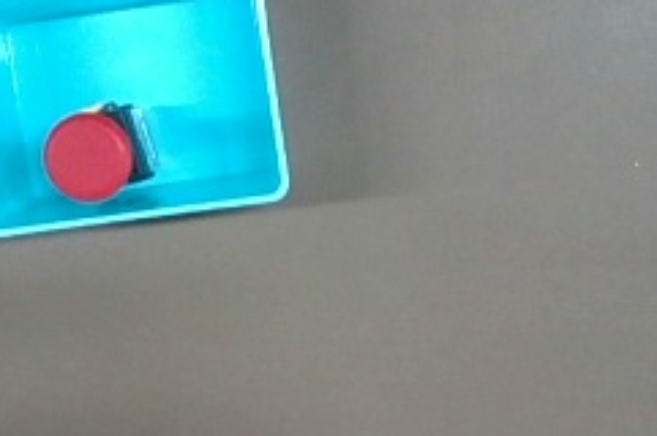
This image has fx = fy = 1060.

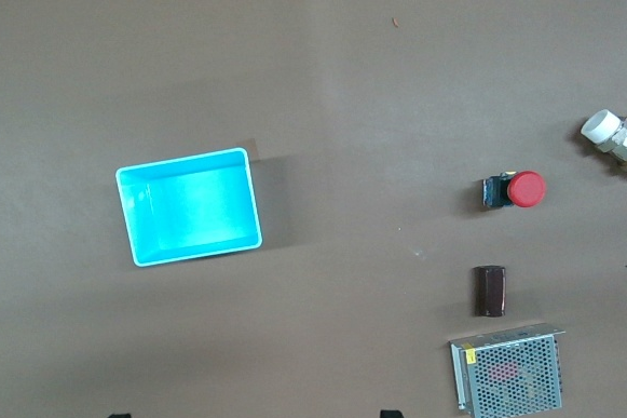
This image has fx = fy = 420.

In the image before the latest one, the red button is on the left.
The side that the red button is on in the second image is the right.
